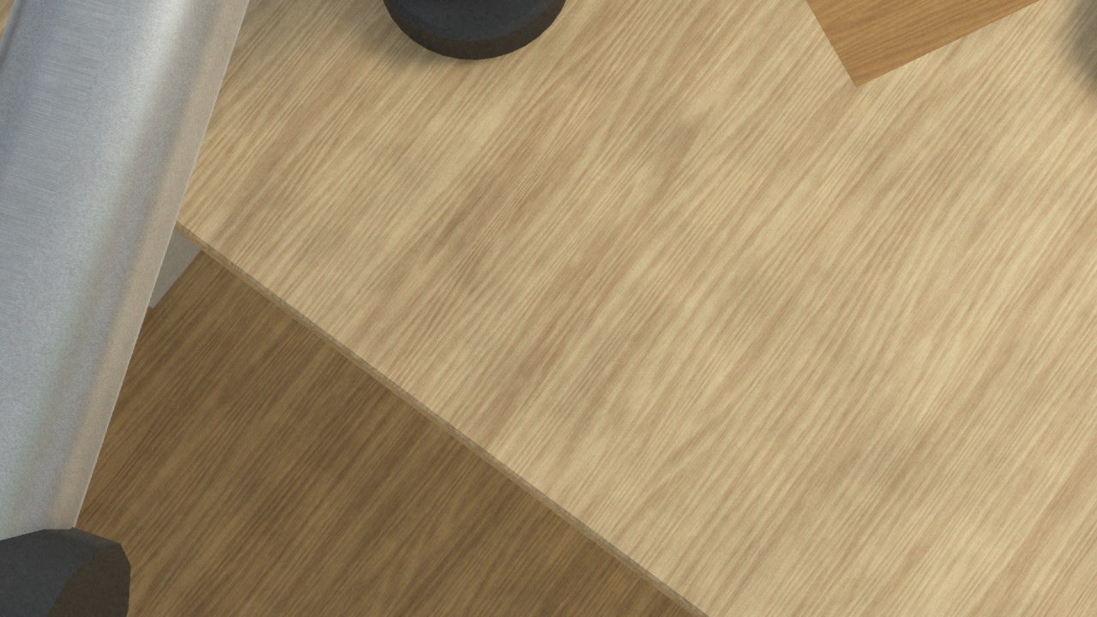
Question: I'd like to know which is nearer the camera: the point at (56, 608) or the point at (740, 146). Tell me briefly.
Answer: The nearer one is the point at (56, 608).

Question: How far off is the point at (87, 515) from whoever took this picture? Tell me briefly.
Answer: Somewhere near 163.2 centimetres.

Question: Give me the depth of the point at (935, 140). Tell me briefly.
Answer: Somewhere near 104.0 centimetres.

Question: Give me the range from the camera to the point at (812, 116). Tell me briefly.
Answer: I'd say 104.7 centimetres.

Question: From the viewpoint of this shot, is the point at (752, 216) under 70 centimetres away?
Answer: nope

